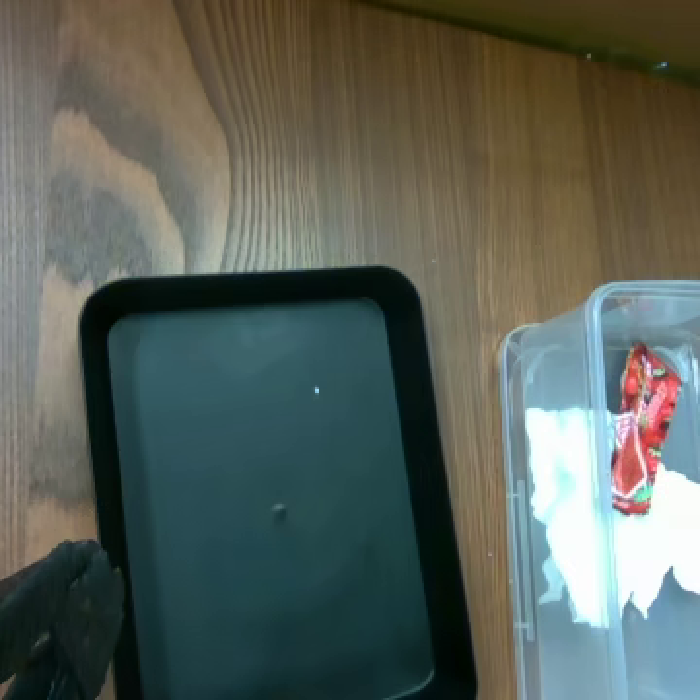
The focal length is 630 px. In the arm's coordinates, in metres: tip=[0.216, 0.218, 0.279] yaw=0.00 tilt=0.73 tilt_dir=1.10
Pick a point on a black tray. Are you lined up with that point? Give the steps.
Black tray: pixel (275, 498)
Going straight down, the gripper lands at: (223, 494)
Gap right in the image ≈ 0.029 m
Gap up in the image ≈ -0.003 m
Image right, in the arm's axes = (cos(yaw), sin(yaw)) = (cos(0.00), sin(0.00)) = (1.000, 0.000)
Image up, in the arm's axes = (-sin(yaw), cos(yaw)) = (0.000, 1.000)
Move = gap right × image right + gap up × image up = 0.029 × (1.000, 0.000) + (-0.003) × (0.000, 1.000) = (0.029, -0.003) m
New position = tip + move = (0.216, 0.218) + (0.029, -0.003) = (0.245, 0.215) m
Length of the move = √(0.029² + (-0.003)²) = 0.029 m
Lined up (within 0.02 m)? 0.029 ≥ 0.02, so no
